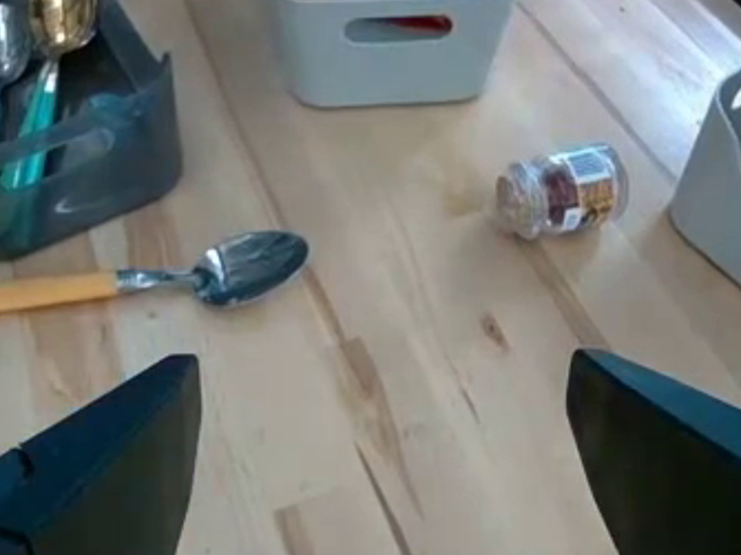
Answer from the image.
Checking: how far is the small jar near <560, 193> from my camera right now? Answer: ~35.3cm
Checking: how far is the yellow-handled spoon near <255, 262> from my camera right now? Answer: ~35.4cm
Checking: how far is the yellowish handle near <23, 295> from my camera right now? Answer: ~35.7cm
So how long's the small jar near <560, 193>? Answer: ~6.4cm
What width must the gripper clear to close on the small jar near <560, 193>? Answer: ~3.9cm
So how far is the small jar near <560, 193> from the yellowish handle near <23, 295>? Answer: ~27.0cm
